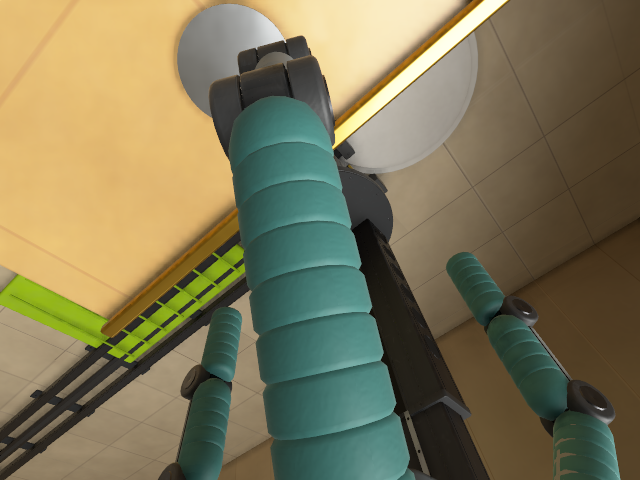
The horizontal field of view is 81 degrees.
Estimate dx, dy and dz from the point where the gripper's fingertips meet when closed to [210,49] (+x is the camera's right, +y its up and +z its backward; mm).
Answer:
(-88, 144, -114)

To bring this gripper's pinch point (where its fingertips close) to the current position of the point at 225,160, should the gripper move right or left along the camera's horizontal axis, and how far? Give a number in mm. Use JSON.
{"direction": "left", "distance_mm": 91}

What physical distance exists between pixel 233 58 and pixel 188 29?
0.120ft

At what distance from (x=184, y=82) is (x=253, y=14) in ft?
0.25

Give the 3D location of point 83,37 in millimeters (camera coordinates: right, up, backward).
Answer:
(-176, 151, -279)

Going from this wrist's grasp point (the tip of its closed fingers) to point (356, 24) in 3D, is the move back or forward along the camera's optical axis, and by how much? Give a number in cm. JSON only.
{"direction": "forward", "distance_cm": 12.1}

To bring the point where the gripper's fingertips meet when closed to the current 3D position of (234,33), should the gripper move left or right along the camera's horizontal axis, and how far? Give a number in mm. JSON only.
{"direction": "left", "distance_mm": 68}

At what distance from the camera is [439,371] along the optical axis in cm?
75.4

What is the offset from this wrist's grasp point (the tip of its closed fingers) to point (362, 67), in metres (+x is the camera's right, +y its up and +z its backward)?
(0.033, 0.143, -0.140)

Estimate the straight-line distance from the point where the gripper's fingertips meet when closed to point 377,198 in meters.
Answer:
1.00

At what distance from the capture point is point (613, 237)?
1704 mm

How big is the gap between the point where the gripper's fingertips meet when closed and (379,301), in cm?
79.2

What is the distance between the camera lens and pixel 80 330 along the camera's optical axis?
1582mm

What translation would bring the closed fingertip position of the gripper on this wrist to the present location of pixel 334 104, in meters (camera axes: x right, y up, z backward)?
(0.010, 0.117, -0.155)

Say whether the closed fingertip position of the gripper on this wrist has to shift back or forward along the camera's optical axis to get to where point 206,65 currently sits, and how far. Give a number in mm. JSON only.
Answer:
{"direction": "forward", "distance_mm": 120}

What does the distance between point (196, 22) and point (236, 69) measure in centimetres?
4.1

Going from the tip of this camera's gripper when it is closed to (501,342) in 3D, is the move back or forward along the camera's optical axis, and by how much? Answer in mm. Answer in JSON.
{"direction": "back", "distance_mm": 31}

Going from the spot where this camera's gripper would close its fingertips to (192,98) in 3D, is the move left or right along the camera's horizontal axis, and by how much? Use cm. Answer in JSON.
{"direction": "left", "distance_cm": 10.8}

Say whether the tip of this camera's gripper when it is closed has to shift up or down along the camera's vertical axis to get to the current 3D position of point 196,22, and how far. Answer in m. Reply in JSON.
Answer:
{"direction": "up", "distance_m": 0.159}

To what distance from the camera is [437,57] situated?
12.02 inches
